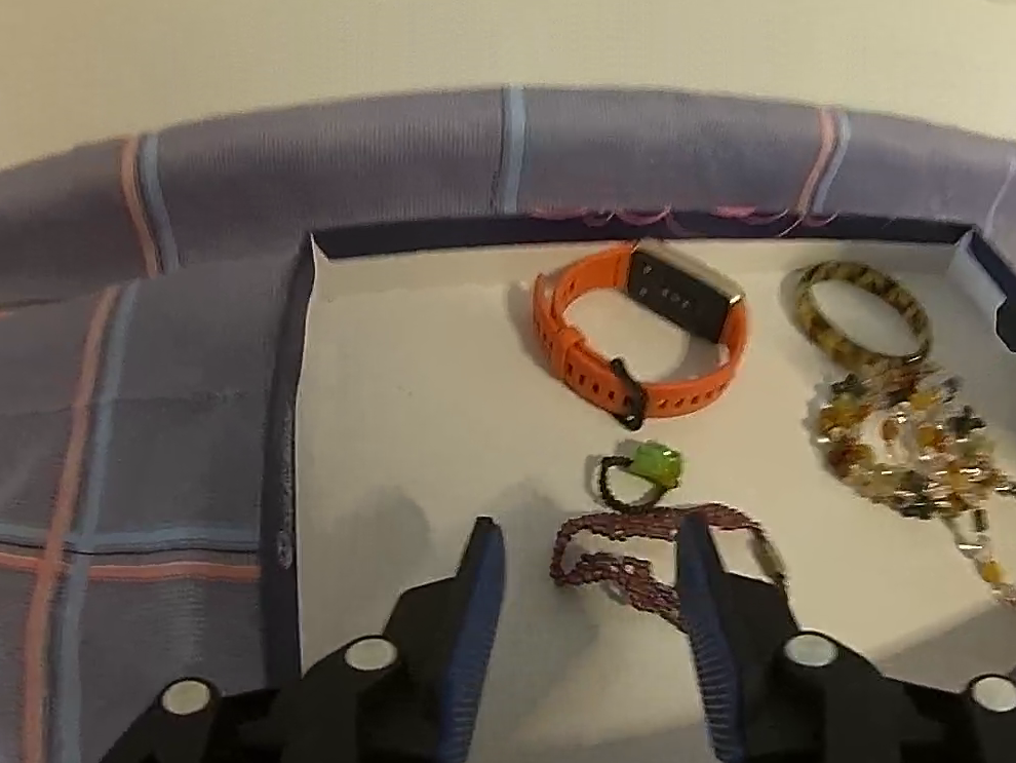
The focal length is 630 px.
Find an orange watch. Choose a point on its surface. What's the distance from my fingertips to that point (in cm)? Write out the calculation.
Where the fingertips would meet: pixel (586, 538), depth ≈ 13.1 cm
Orange watch: pixel (670, 283), depth ≈ 21.5 cm
Ahead = object depth - fingertip depth = 21.5 - 13.1 = 8.4 cm
Right of the fingertips ≈ 2.9 cm
Down from the fingertips ≈ -6.6 cm
Straight-line distance = sqrt(ahead^2 + right^2 + down^2) = sqrt(8.4^2 + 2.9^2 + (-6.6)^2) = 11.1 cm
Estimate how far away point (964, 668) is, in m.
0.147
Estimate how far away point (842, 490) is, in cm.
18.6
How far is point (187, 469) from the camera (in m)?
0.159
